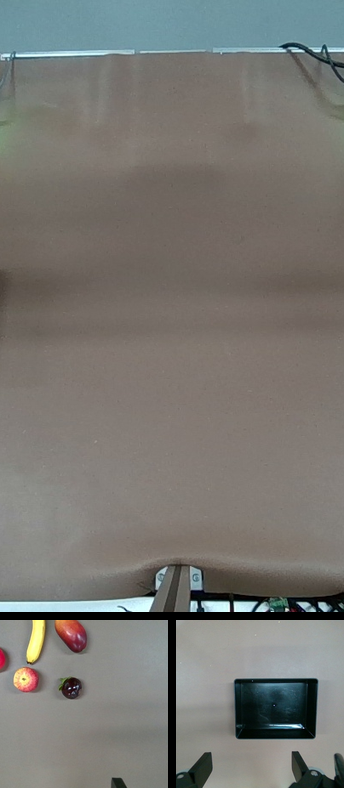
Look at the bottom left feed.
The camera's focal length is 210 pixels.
For a two-finger grasp, how wide is the apple near 26,679 in inches? Round it. Spell it out.
Answer: Three inches.
For this image, determine the depth of the apple near 26,679. Use inches. Round it. Spell it out.
Answer: Twenty-two inches.
